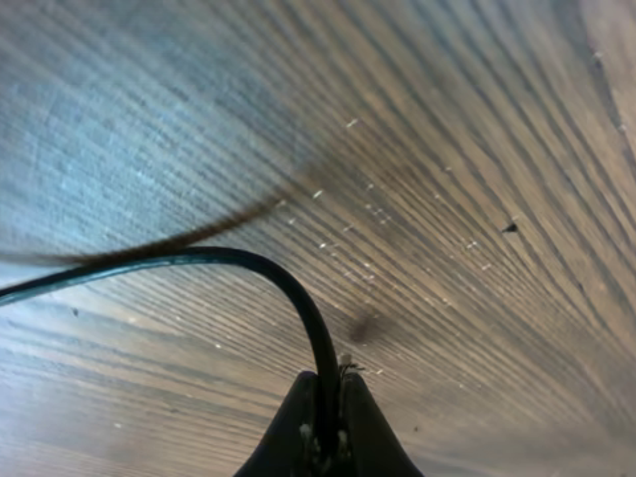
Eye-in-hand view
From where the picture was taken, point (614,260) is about 14.3 centimeters away.
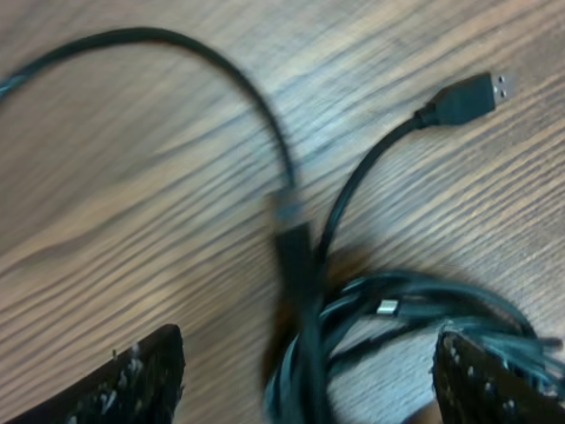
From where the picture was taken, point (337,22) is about 16.2 centimeters away.
